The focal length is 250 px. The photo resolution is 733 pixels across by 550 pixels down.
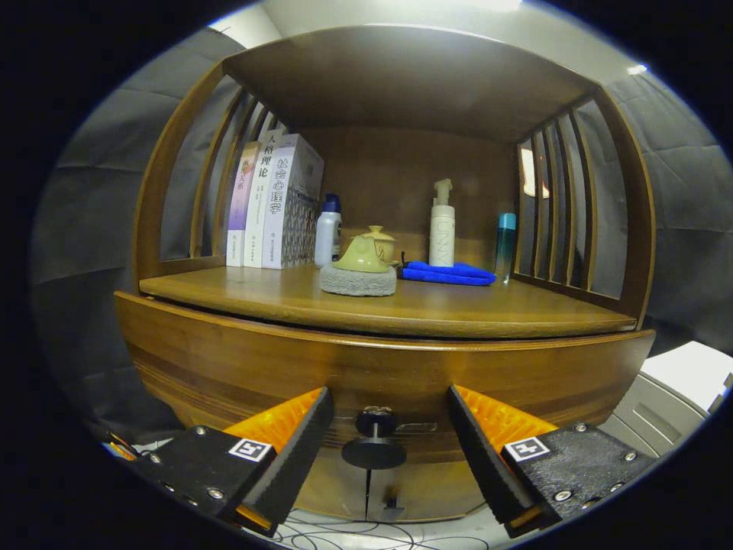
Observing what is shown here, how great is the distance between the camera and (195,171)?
1.442ft

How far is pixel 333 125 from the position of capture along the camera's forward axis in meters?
0.469

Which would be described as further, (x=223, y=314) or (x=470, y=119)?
(x=470, y=119)

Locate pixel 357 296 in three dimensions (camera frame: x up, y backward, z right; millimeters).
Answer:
(-22, -219, -8)

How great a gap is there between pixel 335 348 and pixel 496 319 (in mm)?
113

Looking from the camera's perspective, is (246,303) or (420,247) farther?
(420,247)

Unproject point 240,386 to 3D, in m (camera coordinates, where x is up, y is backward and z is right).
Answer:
(-0.088, -0.143, -0.091)

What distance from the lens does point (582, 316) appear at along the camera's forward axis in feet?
0.525

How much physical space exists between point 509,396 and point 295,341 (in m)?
0.147

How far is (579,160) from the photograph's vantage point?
0.229 metres

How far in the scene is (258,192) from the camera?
344 mm

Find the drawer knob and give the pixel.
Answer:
[374,443]

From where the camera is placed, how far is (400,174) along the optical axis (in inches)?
18.82

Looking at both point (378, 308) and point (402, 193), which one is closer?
point (378, 308)

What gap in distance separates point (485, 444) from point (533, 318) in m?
0.133

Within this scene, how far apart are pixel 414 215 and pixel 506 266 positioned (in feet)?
0.700

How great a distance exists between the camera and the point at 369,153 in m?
0.478

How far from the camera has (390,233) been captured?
0.495 m
